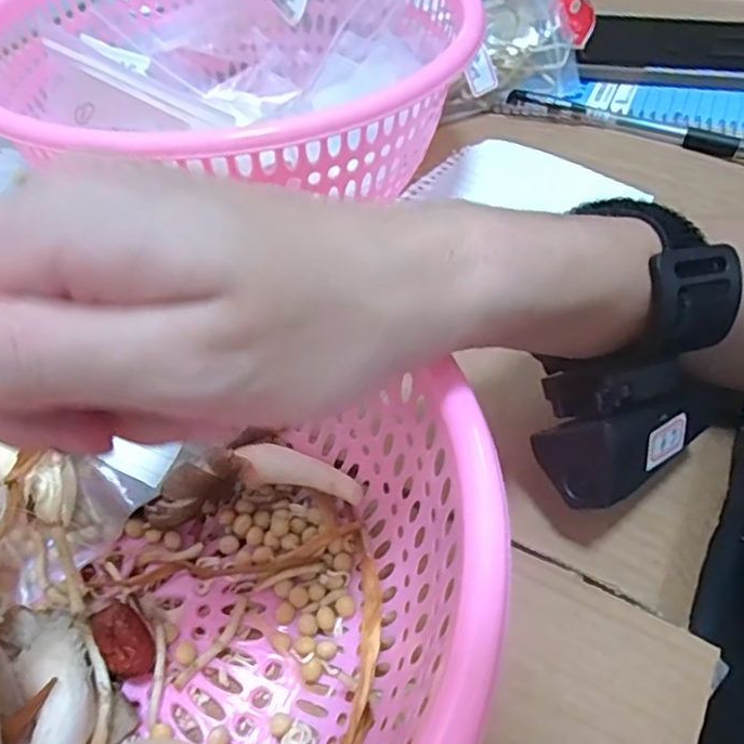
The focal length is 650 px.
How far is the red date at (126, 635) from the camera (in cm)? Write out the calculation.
Endpoints: (109, 602), (142, 677)
Actual span ≈ 2.8 cm
Span in the image = √((142 − 109)² + (677 − 602)²) = 82 px
Distance = focal length × actual span / span in the image = 650 × 2.8 / 82 = 22.2 cm
